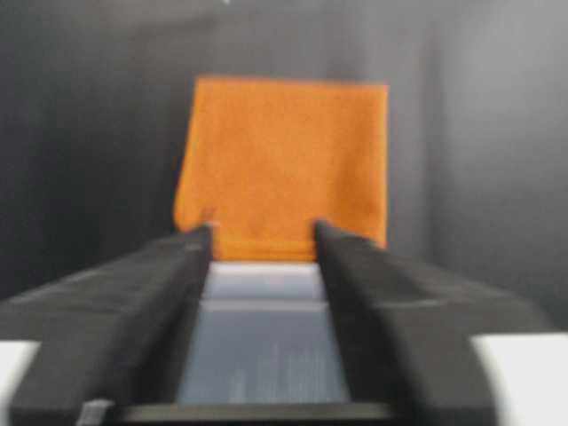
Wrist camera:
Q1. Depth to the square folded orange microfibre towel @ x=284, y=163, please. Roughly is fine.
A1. 0.45 metres.

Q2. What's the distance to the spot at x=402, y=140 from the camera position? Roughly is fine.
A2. 0.45 metres.

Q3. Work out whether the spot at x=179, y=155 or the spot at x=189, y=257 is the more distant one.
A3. The spot at x=179, y=155.

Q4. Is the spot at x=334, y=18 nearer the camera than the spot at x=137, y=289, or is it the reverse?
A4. The spot at x=137, y=289.

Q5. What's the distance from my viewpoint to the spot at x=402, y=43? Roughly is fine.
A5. 0.49 metres.

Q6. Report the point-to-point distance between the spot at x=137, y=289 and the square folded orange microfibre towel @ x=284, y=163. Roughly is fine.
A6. 0.35 metres.

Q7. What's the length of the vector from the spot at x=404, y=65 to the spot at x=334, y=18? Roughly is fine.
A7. 0.08 metres.

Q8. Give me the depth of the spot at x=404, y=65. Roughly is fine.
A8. 0.48 metres.

